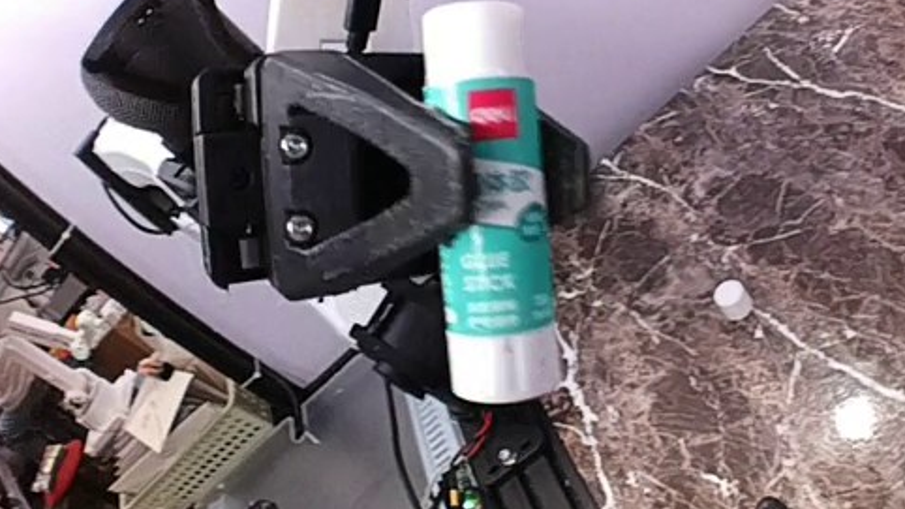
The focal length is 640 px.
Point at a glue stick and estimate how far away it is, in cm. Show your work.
Pixel: (498, 286)
Opposite edges: (471, 3), (509, 403)
Span in the image = √((509 - 471)² + (403 - 3)²) = 402 px
Actual span ≈ 8.0 cm
Depth = focal length × actual span / span in the image = 640 × 8.0 / 402 = 12.7 cm
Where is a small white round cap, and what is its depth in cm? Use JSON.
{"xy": [731, 299], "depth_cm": 46.1}
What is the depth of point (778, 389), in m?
0.410
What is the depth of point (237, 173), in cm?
16.6
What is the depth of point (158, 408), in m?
0.720
